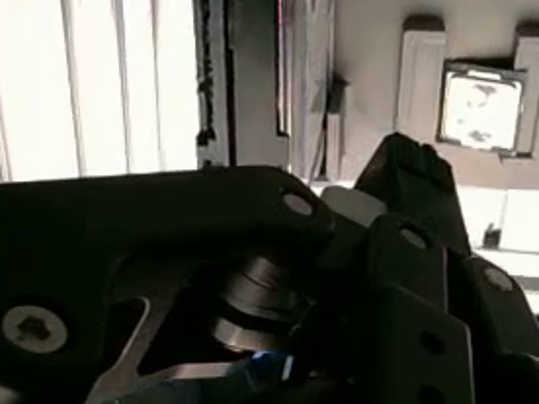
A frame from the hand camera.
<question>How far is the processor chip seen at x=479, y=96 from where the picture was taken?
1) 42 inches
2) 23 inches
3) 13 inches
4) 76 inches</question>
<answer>3) 13 inches</answer>
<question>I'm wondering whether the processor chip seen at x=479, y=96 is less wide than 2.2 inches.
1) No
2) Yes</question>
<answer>2) Yes</answer>
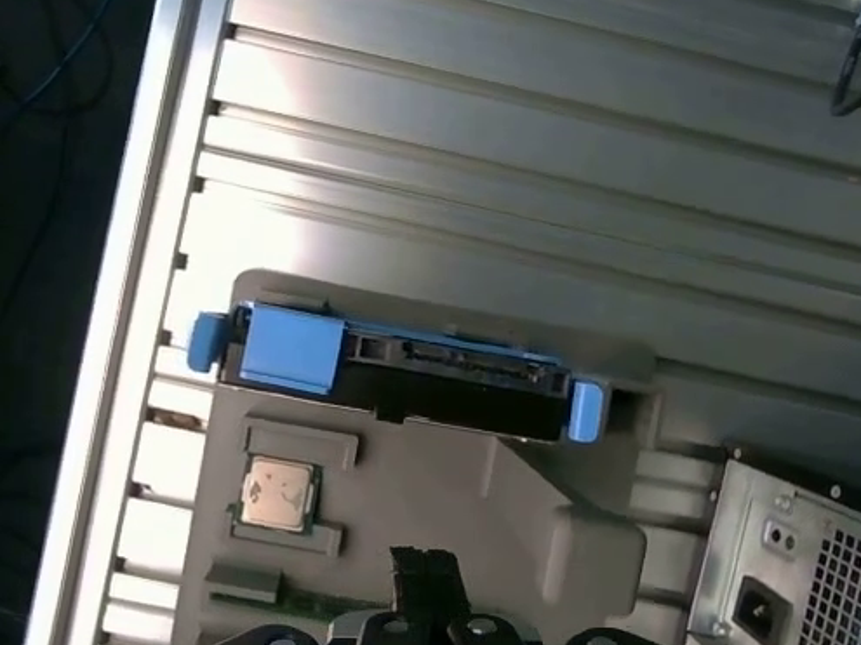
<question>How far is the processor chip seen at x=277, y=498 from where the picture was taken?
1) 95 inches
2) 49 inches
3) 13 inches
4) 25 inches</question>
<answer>3) 13 inches</answer>
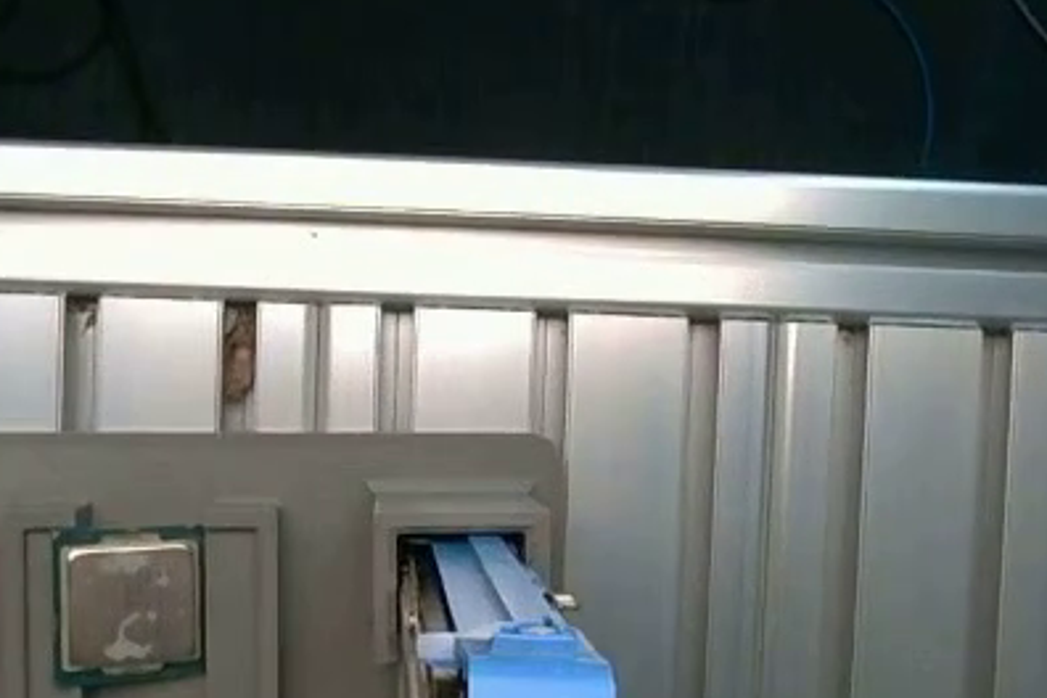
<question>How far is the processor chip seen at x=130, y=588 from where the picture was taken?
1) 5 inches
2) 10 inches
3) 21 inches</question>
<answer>2) 10 inches</answer>
